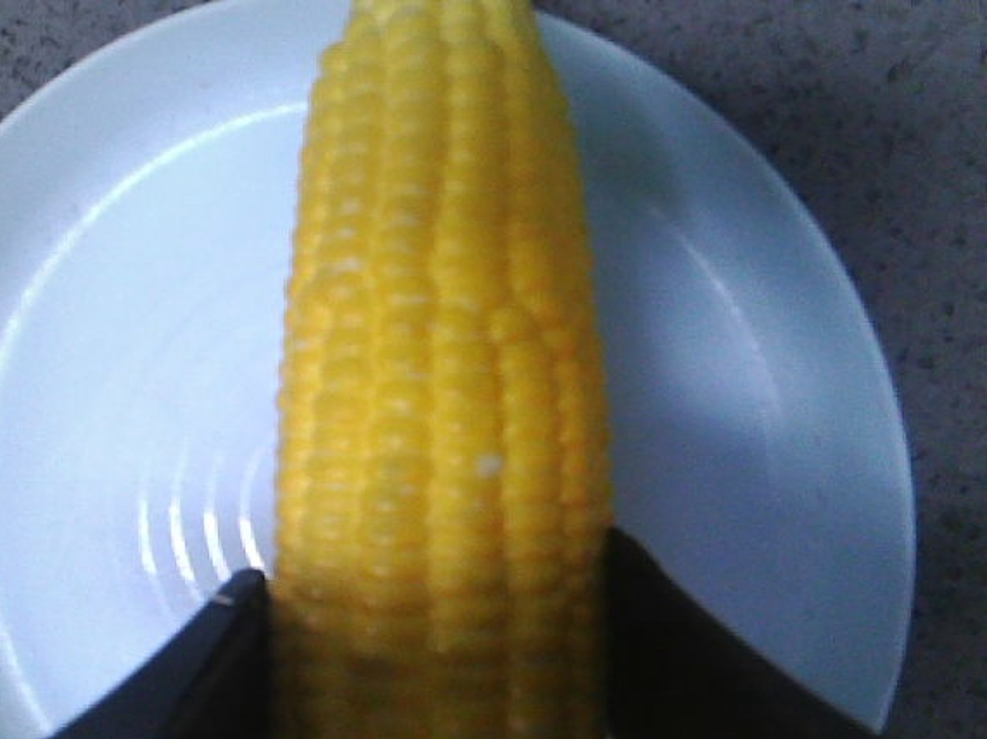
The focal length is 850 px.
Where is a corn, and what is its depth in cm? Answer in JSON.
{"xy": [443, 491], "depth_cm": 9.7}
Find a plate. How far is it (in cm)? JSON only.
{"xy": [82, 309], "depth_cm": 16.7}
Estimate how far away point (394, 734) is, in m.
0.094
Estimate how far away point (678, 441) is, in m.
0.153
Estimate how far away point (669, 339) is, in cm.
15.2
